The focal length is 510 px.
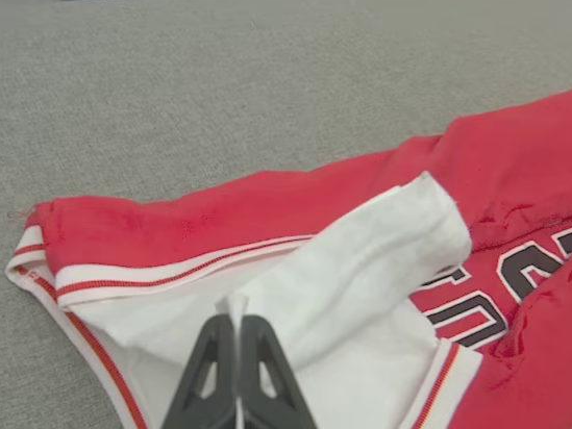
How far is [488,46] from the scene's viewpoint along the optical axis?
0.448 m

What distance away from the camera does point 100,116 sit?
0.903ft

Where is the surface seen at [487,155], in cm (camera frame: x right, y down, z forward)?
(11.2, -3.2, 29.9)

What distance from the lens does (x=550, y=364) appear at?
240 millimetres

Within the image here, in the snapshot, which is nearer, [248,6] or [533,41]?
[248,6]

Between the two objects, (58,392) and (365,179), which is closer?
(58,392)

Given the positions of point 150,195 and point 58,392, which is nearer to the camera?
point 58,392

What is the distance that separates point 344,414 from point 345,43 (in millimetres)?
282

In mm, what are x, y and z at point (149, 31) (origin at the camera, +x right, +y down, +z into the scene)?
(-88, -117, 342)

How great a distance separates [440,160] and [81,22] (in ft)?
0.779

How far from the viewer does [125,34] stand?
13.16 inches

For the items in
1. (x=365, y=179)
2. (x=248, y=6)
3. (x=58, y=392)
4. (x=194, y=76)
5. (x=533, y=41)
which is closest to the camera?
(x=58, y=392)

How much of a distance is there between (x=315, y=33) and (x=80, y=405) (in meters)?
0.308

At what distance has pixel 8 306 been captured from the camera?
19.1 centimetres

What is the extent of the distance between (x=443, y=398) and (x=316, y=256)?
8.0cm

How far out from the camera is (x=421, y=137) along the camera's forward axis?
1.015 ft

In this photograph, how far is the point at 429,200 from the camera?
23.5 centimetres

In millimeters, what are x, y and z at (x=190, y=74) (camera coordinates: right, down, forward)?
(-58, -83, 319)

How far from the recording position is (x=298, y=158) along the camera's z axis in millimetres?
290

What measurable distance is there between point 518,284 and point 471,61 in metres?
0.215

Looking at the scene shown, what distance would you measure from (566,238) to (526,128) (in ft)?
0.233

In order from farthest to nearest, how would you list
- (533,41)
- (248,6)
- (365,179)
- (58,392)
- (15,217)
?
(533,41)
(248,6)
(365,179)
(15,217)
(58,392)

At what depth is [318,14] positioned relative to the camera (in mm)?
417
